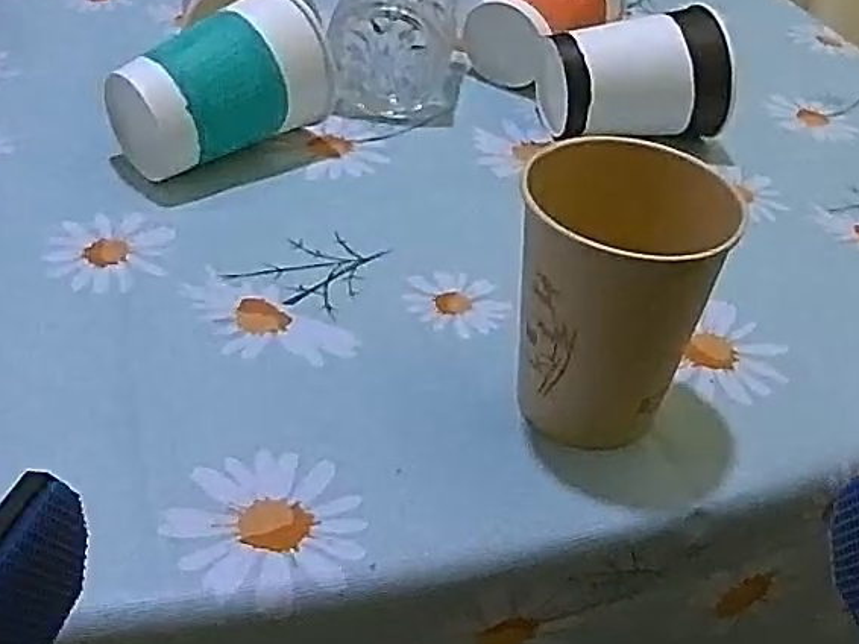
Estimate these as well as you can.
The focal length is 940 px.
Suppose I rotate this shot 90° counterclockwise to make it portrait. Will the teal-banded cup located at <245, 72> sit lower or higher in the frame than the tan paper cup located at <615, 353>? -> lower
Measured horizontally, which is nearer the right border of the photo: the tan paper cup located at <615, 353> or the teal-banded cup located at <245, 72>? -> the tan paper cup
